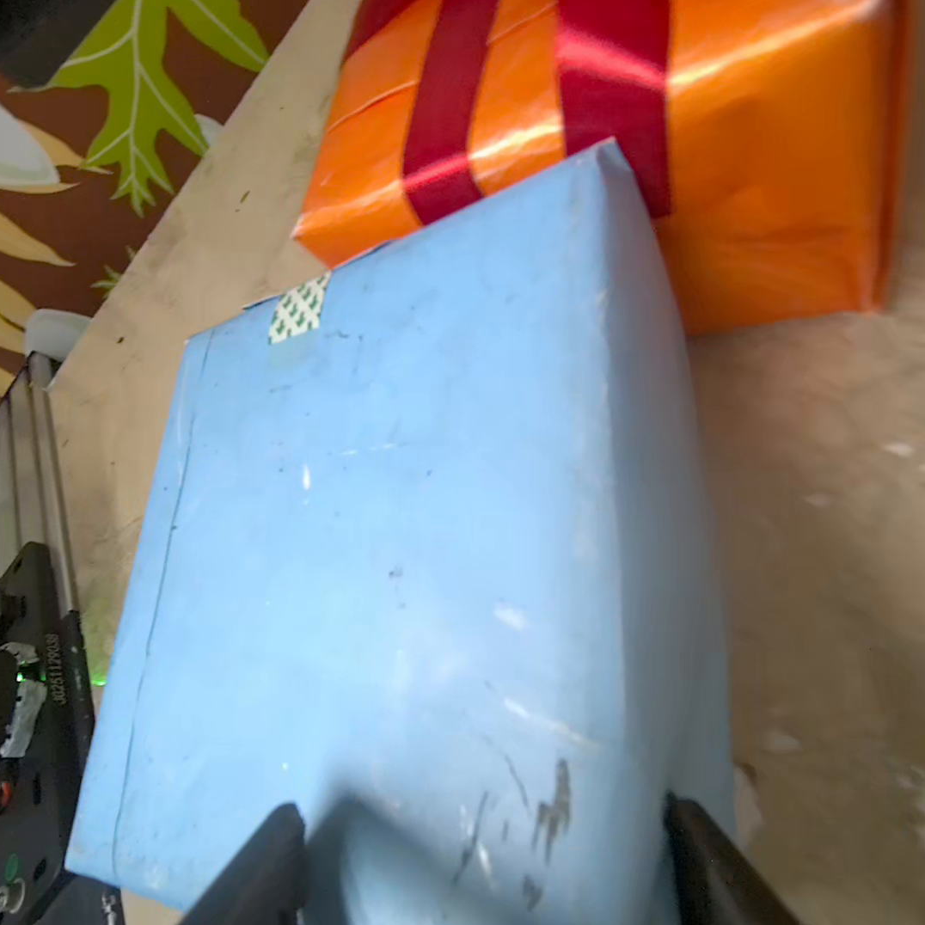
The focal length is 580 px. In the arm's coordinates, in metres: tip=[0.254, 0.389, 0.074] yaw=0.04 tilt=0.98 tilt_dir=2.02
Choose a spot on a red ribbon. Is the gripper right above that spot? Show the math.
Red ribbon: pixel (615, 26)
Going straight down, the gripper lands at: (485, 836)
Offset right in the image ≈ 0.041 m
Offset up in the image ≈ 0.138 m
Image right, in the arm's axes = (cos(yaw), sin(yaw)) = (cos(0.04), sin(0.04)) = (0.999, 0.040)
Image up, in the arm's axes = (-sin(yaw), cos(yaw)) = (-0.040, 0.999)
Move = offset right × image right + offset up × image up = 0.041 × (0.999, 0.040) + 0.138 × (-0.040, 0.999) = (0.035, 0.140) m
Goal = tip + move = (0.254, 0.389) + (0.035, 0.140) = (0.289, 0.529) m
Length of the move = √(0.035² + 0.140²) = 0.144 m
Lined up (within 0.02 m)? 0.144 ≥ 0.02, so no
